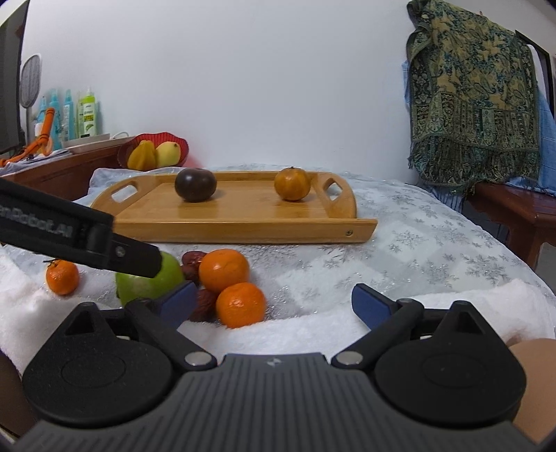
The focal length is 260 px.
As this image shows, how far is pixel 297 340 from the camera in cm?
14.4

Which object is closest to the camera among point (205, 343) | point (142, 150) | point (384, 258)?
point (205, 343)

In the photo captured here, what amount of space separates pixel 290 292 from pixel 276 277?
2.4 centimetres

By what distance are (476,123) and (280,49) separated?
654mm

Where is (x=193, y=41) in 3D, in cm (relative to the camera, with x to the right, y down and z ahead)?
(-27.3, -59.3, 67.0)

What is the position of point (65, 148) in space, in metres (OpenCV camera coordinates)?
(-0.573, -0.199, 0.511)

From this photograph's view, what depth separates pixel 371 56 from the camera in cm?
65.1

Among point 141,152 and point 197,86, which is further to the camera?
point 197,86

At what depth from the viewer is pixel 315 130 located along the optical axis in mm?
757

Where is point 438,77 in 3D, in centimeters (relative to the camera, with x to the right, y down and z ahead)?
(47.8, -42.4, 56.2)

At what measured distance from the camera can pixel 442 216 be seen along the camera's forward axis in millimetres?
371

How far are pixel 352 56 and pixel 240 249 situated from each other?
72.1 cm

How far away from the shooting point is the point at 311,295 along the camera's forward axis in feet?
0.662

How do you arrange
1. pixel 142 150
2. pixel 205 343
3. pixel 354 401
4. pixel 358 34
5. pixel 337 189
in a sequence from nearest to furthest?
1. pixel 354 401
2. pixel 205 343
3. pixel 337 189
4. pixel 142 150
5. pixel 358 34

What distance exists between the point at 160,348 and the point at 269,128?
0.777 meters

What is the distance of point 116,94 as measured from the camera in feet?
2.436

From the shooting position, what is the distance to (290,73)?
69.8 centimetres

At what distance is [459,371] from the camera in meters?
0.042

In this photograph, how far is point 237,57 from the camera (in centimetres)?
68.8

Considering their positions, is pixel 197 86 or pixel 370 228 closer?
pixel 370 228

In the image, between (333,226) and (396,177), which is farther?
(396,177)

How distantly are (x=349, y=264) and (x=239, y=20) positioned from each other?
2.673 ft

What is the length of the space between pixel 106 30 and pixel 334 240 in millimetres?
1127
